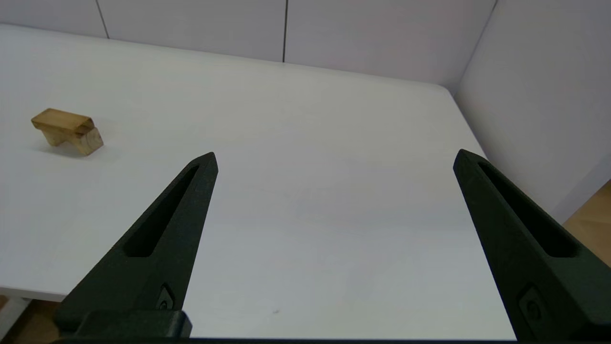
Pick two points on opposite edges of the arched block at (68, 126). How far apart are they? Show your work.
True span ≈ 3.7 cm
Edge pixels: (64, 142), (72, 113)
Apparent span = √((72 - 64)² + (142 - 113)²) = 30 px
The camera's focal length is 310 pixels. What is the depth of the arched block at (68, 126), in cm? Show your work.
Distance from the camera = focal length × true span / apparent span = 310 × 3.7 / 30 = 38.2 cm
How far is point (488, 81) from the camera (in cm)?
55.5
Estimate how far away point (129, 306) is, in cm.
6.3
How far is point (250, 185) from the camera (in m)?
0.377
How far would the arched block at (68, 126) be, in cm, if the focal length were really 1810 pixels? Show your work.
Distance from the camera = focal length × true span / apparent span = 1810 × 3.7 / 30 = 223.2 cm
